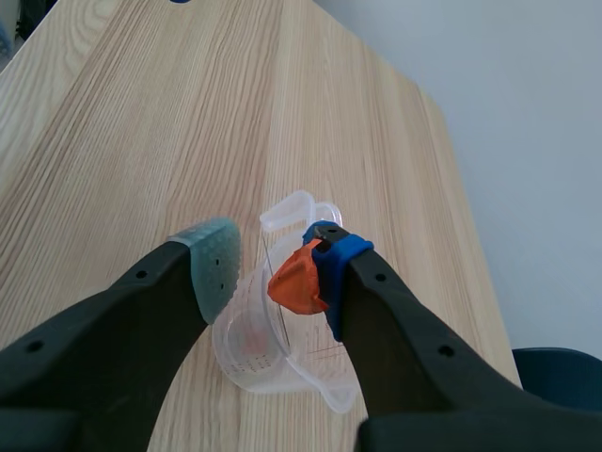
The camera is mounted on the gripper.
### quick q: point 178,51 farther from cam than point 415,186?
No

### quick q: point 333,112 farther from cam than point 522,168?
No

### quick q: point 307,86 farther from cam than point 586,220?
No

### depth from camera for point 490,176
36.9 in

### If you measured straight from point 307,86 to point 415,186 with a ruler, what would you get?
8.2 in

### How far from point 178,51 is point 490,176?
32.9 in

